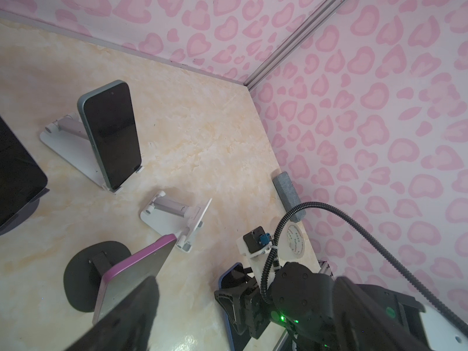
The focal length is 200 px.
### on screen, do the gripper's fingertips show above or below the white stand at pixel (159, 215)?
Below.

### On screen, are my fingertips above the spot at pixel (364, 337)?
Yes.

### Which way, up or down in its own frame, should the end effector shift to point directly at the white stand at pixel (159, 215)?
down

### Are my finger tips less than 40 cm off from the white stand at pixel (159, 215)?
Yes.

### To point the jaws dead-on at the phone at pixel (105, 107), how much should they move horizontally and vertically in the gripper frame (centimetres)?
17.3 left, 4.8 up

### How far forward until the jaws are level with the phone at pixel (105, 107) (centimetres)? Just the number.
18.8

